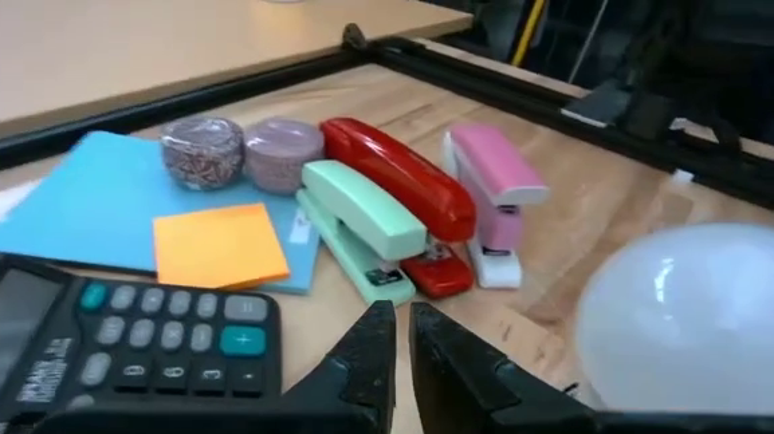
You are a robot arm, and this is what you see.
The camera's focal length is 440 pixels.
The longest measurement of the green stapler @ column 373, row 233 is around 4.4 in.
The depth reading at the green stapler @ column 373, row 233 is 9.8 in.
